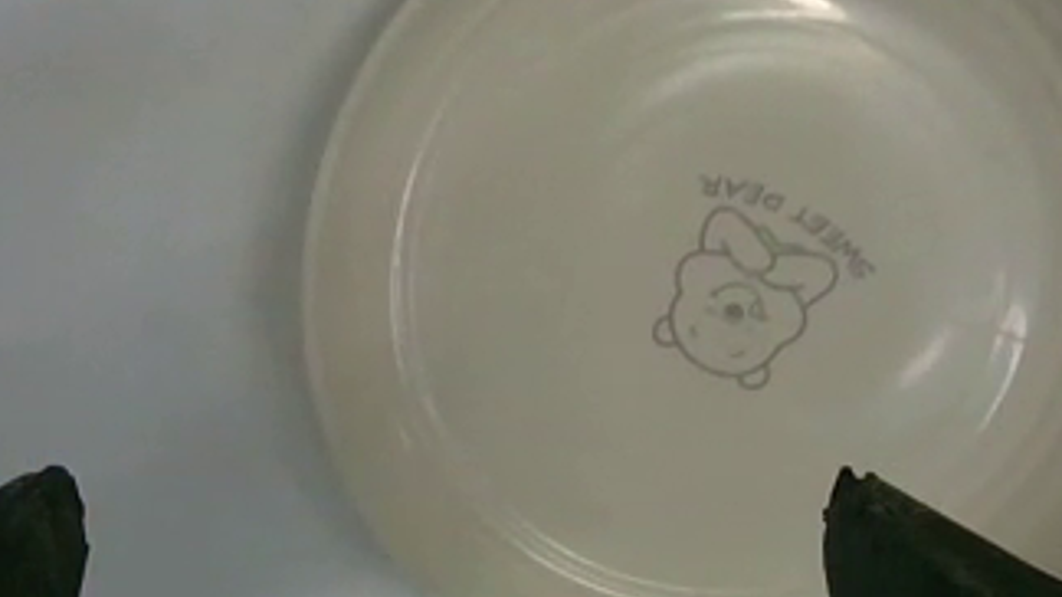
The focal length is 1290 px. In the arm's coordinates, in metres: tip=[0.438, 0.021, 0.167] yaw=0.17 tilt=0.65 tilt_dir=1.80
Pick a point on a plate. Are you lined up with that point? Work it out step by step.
Plate: at (775, 162)
Spot straight below the gripper: (504, 285)
Error right in the image ≈ 0.061 m
Error up in the image ≈ 0.028 m
Image right, in the arm's axes = (cos(yaw), sin(yaw)) = (cos(0.17), sin(0.17)) = (0.986, 0.169)
Image up, in the arm's axes = (-sin(yaw), cos(yaw)) = (-0.169, 0.986)
Move = error right × image right + error up × image up = 0.061 × (0.986, 0.169) + 0.028 × (-0.169, 0.986) = (0.055, 0.038) m
Target = tip + move = (0.438, 0.021) + (0.055, 0.038) = (0.493, 0.059) m
Length of the move = √(0.055² + 0.038²) = 0.067 m
Lined up (within 0.02 m)? 0.067 ≥ 0.02, so no
